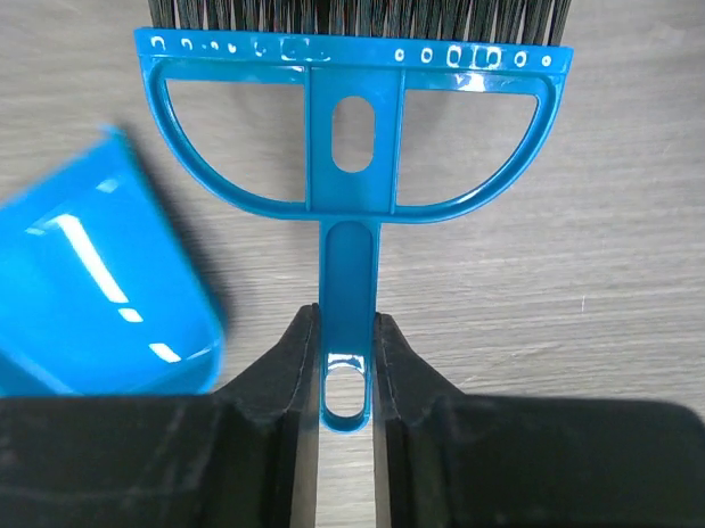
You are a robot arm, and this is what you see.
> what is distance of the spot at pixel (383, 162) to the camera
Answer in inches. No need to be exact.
5in.
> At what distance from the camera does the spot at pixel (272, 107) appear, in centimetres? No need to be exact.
18cm.
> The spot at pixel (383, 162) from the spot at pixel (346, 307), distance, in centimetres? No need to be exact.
5cm.
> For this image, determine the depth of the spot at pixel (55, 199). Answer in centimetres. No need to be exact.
19cm.
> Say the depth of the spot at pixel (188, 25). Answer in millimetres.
109mm.
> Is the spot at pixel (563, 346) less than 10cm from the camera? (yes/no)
No.
